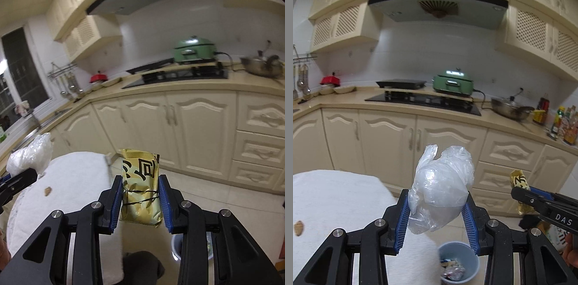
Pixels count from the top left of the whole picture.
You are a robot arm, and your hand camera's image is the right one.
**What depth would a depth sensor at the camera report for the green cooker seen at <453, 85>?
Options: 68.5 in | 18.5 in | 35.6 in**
35.6 in

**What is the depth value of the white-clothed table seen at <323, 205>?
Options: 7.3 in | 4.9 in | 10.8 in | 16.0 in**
10.8 in

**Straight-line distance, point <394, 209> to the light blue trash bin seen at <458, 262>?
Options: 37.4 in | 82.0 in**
37.4 in

